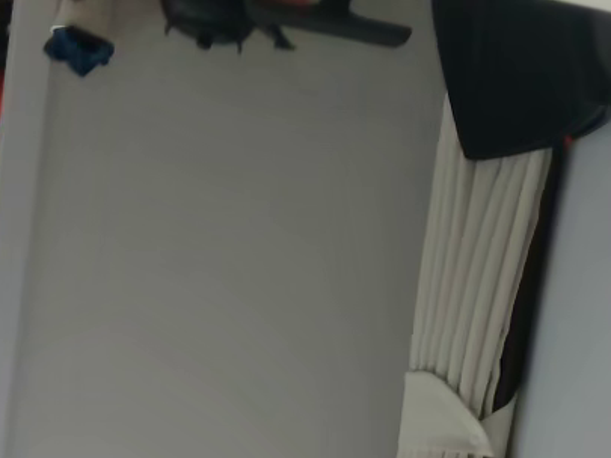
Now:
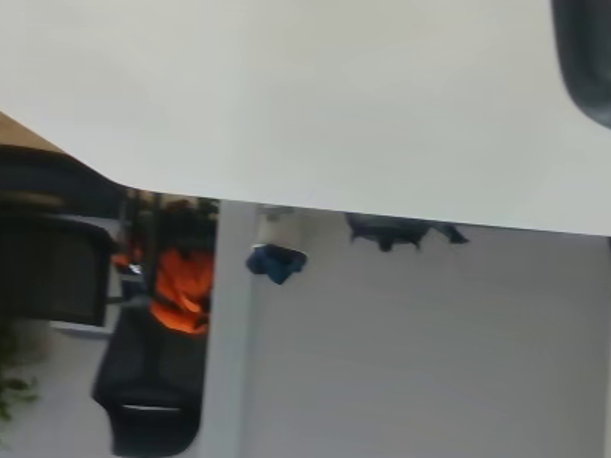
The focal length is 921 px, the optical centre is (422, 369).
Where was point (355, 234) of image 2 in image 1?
[170, 24]
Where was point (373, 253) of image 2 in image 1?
[189, 51]
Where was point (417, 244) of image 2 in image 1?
[239, 45]
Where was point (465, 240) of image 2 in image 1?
[291, 46]
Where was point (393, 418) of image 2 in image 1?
[205, 233]
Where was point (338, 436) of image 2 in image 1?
[145, 248]
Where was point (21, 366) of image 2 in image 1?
out of view
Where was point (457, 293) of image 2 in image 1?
[281, 105]
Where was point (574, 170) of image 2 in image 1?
out of view
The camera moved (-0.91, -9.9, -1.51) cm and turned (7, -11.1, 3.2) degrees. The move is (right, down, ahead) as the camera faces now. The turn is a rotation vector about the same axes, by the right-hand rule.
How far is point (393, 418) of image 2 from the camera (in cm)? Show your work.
In image 1: (205, 233)
Lens distortion: small
Without the rotation = (205, 233) rotated by (-7, 11.1, -3.2) degrees = (385, 356)
Shift in y = 356 - 418 = -62 px
Pixels from centre = 356 - 369 = -13 px
Depth = (focal length * move down - pixels from centre * move ahead) / shift = (921 * (-9.9) - (-13) * (-1.51)) / (-62) = (-9117.9 - 19.63) / (-62) = -9137.53 / (-62) = 147.4 cm
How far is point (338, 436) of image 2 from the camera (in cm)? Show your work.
In image 1: (145, 248)
Lens distortion: small
Without the rotation = (145, 248) rotated by (-7, 11.1, -3.2) degrees = (330, 374)
Shift in y = 374 - 436 = -62 px
Pixels from centre = 374 - 369 = 5 px
Depth = (focal length * move down - pixels from centre * move ahead) / shift = (921 * (-9.9) - 5 * (-1.51)) / (-62) = (-9117.9 - (-7.55)) / (-62) = -9110.35 / (-62) = 146.9 cm
